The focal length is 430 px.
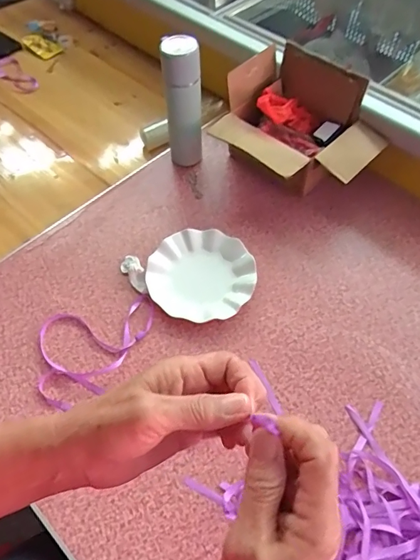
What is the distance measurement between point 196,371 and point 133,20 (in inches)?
44.01

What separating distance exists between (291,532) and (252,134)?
0.678 m

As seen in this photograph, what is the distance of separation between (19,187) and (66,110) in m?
0.258

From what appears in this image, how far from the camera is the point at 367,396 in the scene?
2.124ft

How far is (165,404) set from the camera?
265mm

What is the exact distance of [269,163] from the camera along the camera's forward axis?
2.497 feet

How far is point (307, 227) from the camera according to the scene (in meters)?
0.815

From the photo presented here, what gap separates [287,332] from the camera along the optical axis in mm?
706

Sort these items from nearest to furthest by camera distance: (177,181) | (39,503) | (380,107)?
(39,503), (380,107), (177,181)

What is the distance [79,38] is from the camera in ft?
4.067

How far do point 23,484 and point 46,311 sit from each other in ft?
1.572

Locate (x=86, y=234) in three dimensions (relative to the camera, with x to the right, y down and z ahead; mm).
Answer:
(-234, -86, 821)

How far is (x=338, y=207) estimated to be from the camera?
838 mm

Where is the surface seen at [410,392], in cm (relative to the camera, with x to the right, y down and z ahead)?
(30.0, 16.9, 65.0)

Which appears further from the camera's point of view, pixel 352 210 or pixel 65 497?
pixel 352 210

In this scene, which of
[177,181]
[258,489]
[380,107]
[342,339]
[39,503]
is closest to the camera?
[258,489]

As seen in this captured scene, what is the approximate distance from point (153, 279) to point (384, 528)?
0.485 metres

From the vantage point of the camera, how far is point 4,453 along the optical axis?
280mm

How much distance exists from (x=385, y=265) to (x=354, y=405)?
26.7 centimetres

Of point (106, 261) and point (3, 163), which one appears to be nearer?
point (106, 261)

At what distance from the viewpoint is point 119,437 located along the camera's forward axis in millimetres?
262

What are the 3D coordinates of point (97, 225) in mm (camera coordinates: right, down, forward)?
(-215, -105, 830)

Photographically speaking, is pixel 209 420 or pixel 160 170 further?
pixel 160 170
